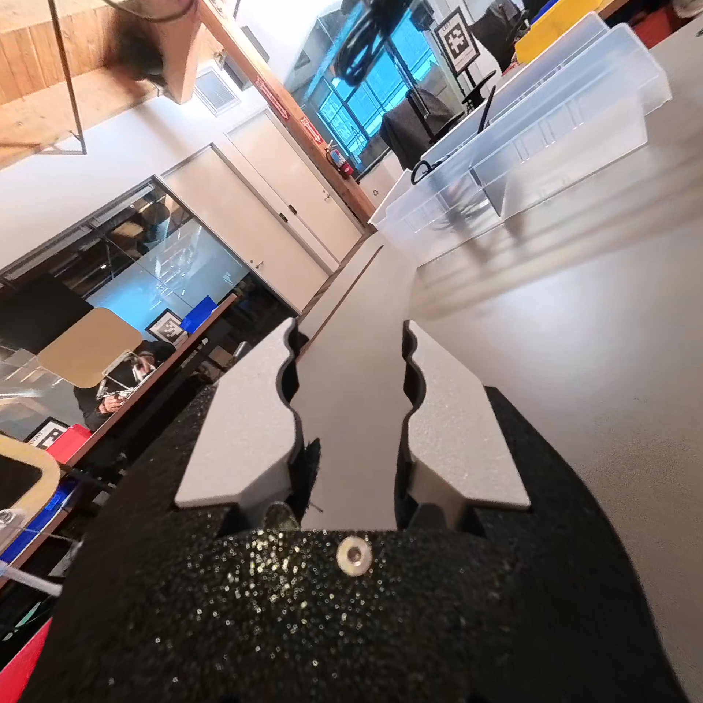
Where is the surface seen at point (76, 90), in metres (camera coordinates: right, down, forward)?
(-2.876, -2.734, 3.086)

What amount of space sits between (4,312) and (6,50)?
3.17m

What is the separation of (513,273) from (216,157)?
4948mm

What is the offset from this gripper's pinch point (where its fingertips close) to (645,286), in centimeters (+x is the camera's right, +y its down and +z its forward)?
(17.9, -2.5, 2.7)

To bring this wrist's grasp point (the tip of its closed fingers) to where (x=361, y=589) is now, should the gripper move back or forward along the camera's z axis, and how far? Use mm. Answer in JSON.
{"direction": "back", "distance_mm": 106}

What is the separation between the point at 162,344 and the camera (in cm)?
210.3

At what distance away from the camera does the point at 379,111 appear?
483.0 centimetres

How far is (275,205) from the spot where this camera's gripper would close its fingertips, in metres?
4.89

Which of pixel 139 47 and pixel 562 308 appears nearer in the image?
pixel 562 308

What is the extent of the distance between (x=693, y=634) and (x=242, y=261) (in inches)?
175.28

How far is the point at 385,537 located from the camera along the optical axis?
0.171 ft

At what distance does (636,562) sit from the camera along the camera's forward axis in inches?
4.26

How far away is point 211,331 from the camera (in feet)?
5.49

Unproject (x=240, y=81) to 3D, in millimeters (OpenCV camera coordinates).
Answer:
(-1609, -3896, 4255)

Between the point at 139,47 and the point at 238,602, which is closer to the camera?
the point at 238,602

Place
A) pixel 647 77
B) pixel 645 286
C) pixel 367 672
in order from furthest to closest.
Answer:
1. pixel 647 77
2. pixel 645 286
3. pixel 367 672

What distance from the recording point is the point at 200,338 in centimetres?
164.3

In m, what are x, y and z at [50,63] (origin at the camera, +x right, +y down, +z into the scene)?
(-2.866, -2.744, 2.807)

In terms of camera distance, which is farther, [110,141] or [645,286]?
[110,141]

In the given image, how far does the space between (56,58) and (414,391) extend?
4820mm

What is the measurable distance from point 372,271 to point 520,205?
0.32 m

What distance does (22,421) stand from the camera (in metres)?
2.75

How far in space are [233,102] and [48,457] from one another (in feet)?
17.89

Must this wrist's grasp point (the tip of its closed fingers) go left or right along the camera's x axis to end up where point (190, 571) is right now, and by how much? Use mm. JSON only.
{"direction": "left", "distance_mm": 26}

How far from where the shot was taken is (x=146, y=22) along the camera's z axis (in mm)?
3128

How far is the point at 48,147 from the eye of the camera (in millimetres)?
2973

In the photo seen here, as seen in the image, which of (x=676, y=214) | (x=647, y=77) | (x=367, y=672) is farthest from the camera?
(x=647, y=77)
